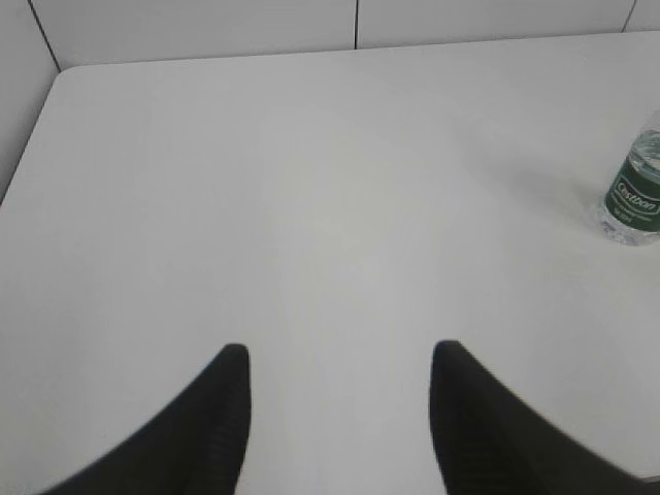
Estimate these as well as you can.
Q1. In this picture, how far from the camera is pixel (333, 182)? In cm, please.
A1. 53.2

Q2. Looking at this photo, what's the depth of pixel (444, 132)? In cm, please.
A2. 58.9

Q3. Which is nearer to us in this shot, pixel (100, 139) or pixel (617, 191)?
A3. pixel (617, 191)

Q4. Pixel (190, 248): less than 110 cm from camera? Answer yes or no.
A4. Yes

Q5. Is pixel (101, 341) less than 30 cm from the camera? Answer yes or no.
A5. No

